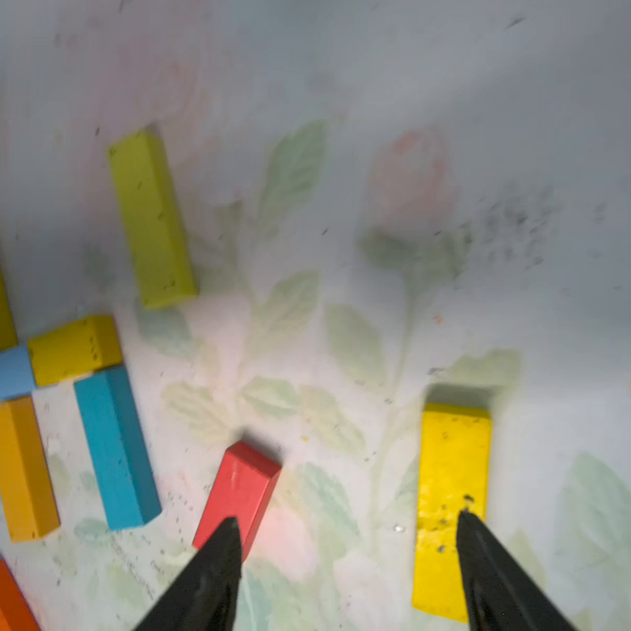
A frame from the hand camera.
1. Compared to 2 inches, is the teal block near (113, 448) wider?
no
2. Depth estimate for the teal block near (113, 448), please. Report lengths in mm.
about 216 millimetres
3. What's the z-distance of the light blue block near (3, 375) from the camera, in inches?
about 9.4 inches
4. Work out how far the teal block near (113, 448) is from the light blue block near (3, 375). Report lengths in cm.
about 10.0 centimetres
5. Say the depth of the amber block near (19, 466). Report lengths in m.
about 0.242 metres
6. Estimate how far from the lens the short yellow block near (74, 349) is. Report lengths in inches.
about 8.6 inches
